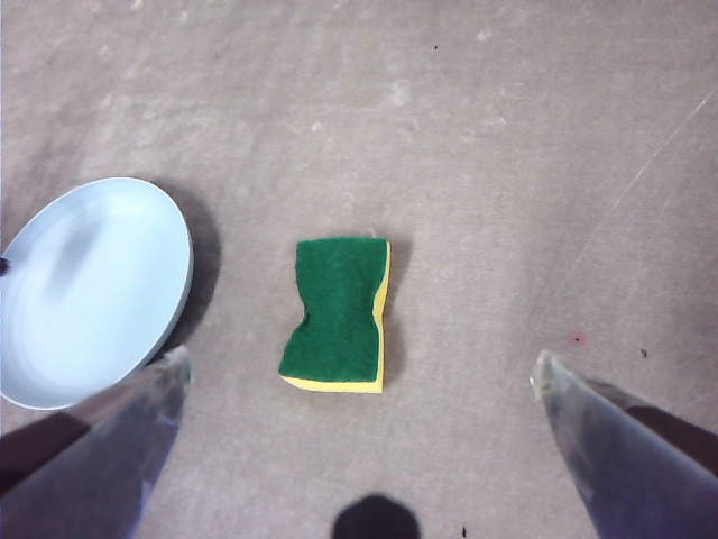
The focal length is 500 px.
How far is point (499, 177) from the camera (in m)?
0.376
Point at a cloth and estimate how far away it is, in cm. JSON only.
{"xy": [334, 313], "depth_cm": 33.4}
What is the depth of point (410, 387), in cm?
33.6
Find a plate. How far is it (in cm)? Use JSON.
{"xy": [91, 290], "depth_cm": 43.7}
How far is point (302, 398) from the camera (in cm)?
35.4
